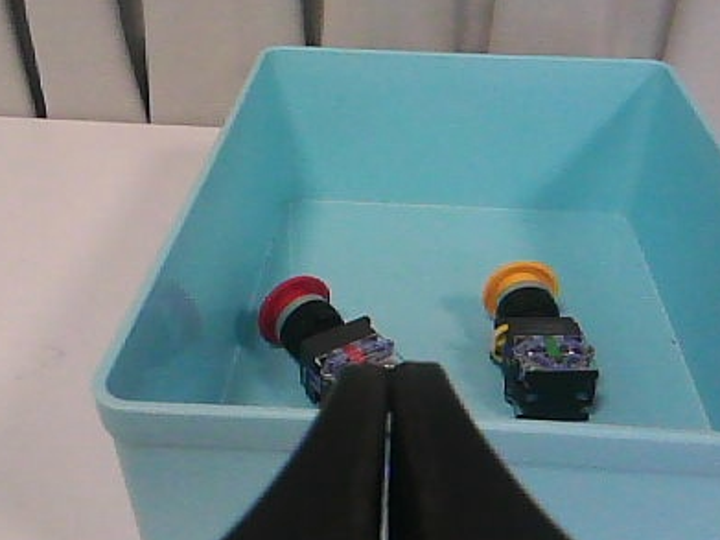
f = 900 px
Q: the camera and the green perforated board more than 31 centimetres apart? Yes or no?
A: Not in frame.
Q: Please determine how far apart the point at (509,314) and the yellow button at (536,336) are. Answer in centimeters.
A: 3.5
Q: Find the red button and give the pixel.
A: (319,332)
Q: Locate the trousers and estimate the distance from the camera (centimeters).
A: Not in the image.
